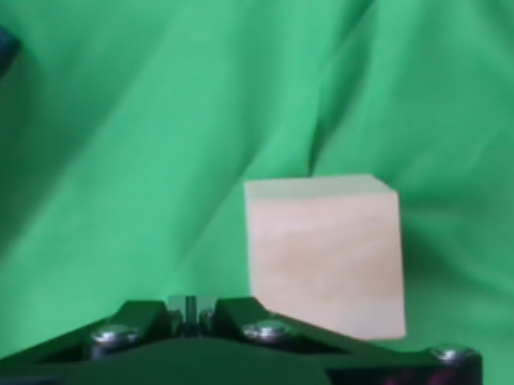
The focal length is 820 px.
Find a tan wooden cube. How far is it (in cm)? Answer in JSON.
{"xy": [323, 219], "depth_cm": 32.9}
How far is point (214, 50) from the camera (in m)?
0.388
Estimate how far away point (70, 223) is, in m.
0.391
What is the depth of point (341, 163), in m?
0.386
